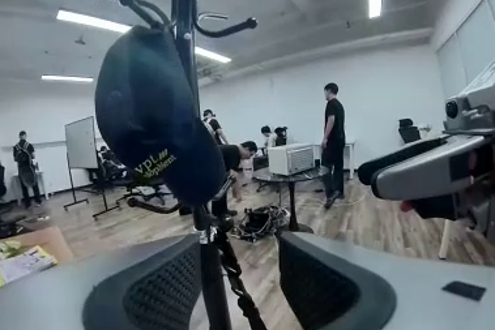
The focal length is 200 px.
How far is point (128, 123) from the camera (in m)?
0.22
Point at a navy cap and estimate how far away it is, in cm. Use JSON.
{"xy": [149, 123], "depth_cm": 23.3}
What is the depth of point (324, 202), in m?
2.75
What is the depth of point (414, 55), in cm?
314.1
